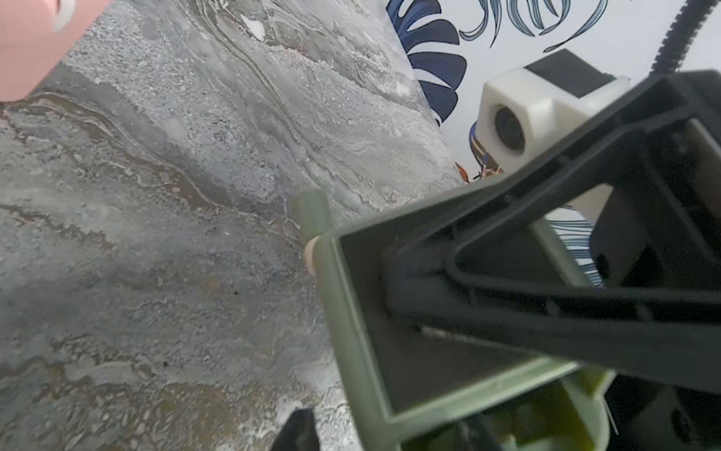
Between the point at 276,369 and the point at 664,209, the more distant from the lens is the point at 276,369.
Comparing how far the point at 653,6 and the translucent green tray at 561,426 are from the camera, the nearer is the translucent green tray at 561,426.
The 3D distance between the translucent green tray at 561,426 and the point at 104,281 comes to 155 millimetres.
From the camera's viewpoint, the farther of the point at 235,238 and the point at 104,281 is the point at 235,238.
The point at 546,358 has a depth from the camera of 95 millimetres.
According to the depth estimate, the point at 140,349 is 181 millimetres from the camera.
